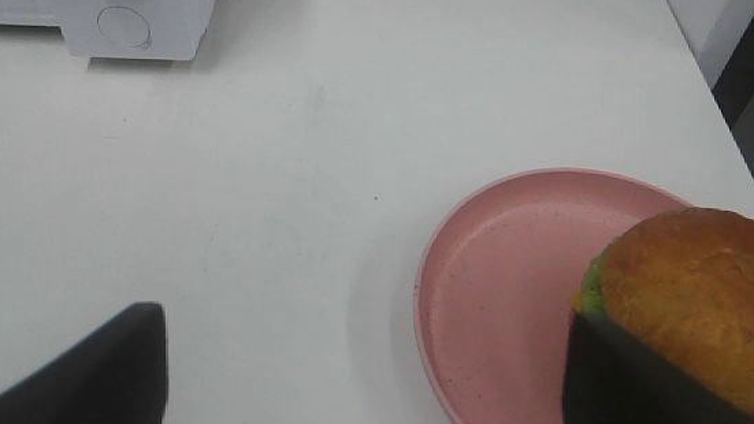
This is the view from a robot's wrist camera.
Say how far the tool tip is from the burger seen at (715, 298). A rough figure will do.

About 233 mm straight-line.

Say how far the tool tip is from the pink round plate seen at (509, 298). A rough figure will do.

About 294 mm straight-line.

